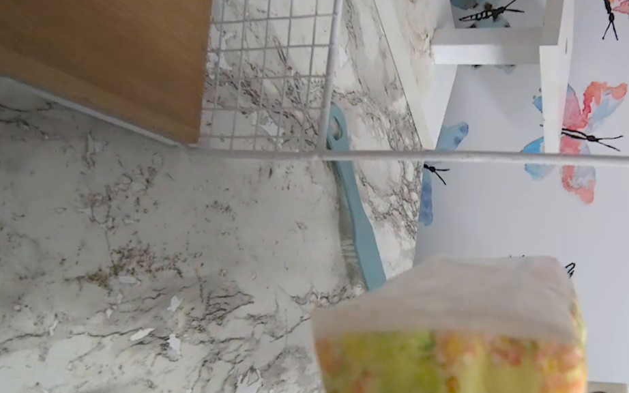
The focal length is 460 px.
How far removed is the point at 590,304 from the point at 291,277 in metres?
0.400

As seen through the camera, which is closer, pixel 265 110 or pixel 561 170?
pixel 265 110

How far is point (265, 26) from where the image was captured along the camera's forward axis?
1.025 feet

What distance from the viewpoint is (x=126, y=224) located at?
241mm

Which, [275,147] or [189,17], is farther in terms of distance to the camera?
[275,147]

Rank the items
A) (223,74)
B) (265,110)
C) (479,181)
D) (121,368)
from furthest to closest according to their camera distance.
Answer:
(479,181) → (265,110) → (223,74) → (121,368)

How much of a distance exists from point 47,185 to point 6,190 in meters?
0.013

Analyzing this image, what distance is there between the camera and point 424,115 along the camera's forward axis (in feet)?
1.755

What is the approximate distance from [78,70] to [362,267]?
0.841ft

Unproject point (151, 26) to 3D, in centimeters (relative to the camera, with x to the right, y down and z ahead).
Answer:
(-6.1, -6.2, 23.1)

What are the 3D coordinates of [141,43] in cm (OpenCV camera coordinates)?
(-6.4, -5.5, 22.7)

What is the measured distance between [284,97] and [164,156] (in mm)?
99

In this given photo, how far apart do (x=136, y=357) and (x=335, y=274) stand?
0.188 m

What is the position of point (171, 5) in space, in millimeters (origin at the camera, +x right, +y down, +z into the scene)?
(-55, -73, 239)

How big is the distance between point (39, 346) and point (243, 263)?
0.115 meters

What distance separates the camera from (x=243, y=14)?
29.9cm

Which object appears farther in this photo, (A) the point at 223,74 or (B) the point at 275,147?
(B) the point at 275,147

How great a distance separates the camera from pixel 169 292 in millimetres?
260

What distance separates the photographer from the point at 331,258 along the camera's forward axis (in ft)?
1.296

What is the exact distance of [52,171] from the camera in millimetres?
215

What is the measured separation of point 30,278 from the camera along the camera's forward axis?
207 mm

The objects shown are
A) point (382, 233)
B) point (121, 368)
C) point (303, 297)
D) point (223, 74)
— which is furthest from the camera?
point (382, 233)

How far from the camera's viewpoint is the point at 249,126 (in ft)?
0.999
